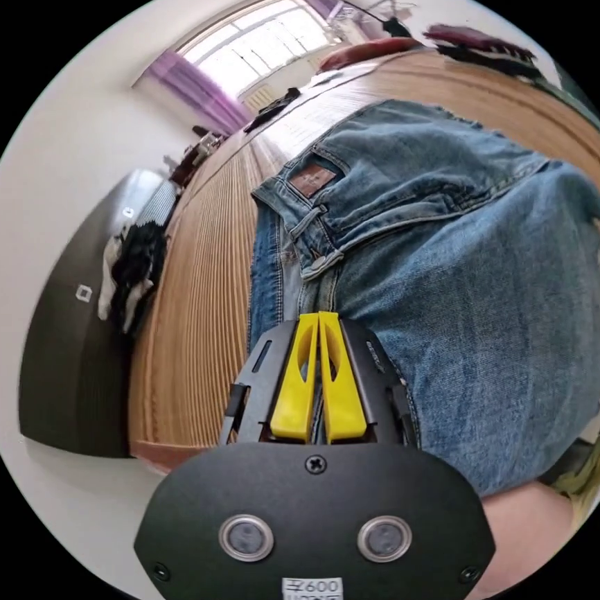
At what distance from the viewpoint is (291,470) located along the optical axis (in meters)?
0.042

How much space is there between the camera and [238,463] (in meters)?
0.043

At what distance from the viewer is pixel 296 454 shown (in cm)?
4.6

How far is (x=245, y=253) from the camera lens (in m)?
0.430

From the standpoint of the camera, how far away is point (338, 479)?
0.038m

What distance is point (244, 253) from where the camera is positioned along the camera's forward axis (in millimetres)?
432
